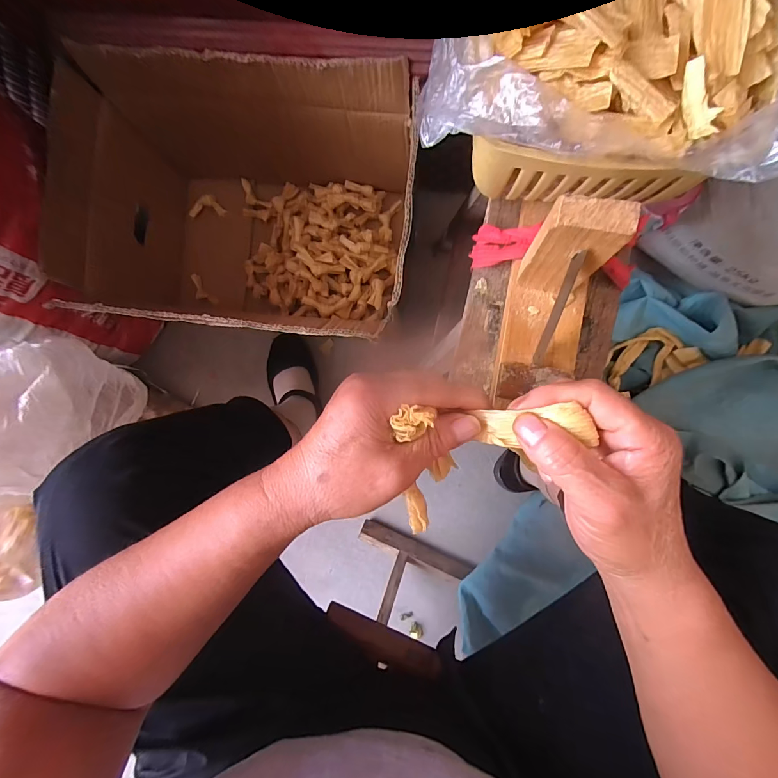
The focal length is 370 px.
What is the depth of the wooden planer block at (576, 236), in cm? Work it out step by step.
Edges: (517, 284), (639, 205)
True size ~ 9.6 cm
Size in pixels = sqrt((639 - 517)**2 + (284 - 205)**2) = 145 px
Distance = focal length * true size / size in pixels = 370 * 9.6 / 145 = 24.5 cm
